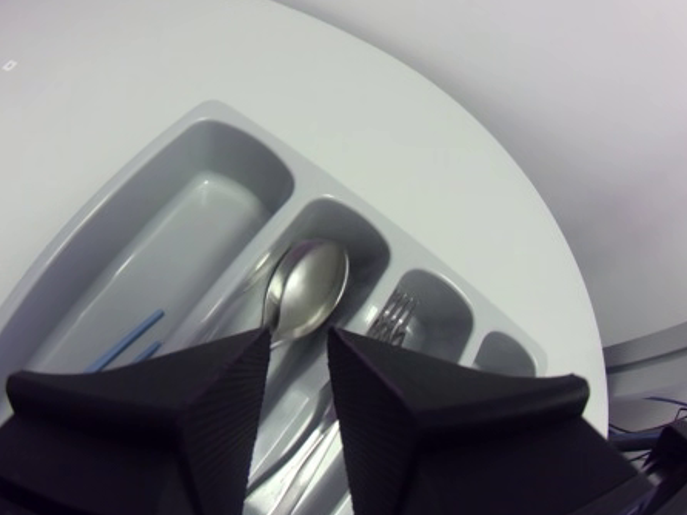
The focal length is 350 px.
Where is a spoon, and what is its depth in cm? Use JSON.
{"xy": [305, 284], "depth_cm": 20.0}
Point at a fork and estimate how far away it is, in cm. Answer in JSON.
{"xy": [395, 310], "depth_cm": 21.0}
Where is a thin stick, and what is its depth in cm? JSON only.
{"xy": [125, 341], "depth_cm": 18.9}
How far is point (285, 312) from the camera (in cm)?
19.6
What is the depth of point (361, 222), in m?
0.195
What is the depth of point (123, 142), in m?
0.243
